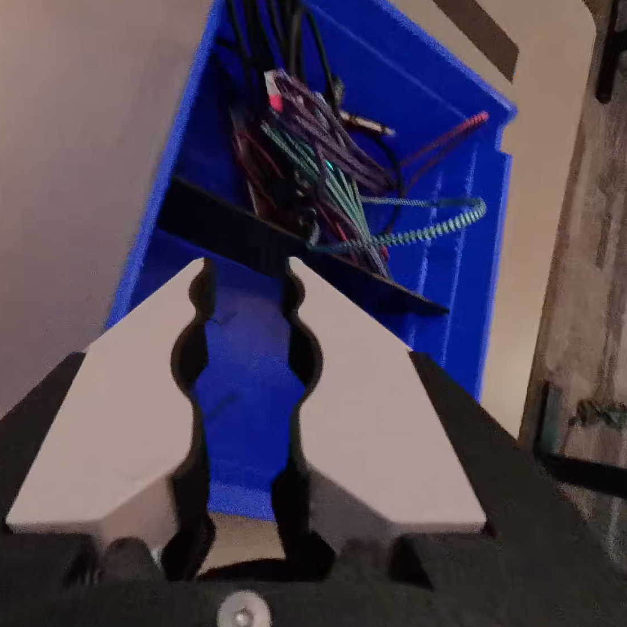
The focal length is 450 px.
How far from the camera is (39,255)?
23.8 centimetres

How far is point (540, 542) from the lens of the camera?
0.219ft

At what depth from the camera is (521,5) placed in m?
0.530

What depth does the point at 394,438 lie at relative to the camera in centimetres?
7.9

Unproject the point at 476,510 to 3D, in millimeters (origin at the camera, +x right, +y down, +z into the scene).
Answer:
(22, 28, 70)

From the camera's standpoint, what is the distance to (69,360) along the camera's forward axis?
8.5cm

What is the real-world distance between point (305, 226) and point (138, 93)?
0.138 m

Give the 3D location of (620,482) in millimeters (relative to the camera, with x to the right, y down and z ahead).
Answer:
(855, 481, 1455)

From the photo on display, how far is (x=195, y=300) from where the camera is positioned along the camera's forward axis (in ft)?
0.360

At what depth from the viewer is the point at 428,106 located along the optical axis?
324mm

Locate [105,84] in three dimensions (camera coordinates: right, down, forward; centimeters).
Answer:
(-13.2, -14.4, 26.5)

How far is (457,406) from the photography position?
3.41 inches

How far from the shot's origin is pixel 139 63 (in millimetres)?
278

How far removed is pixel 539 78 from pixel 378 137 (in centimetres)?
31.0
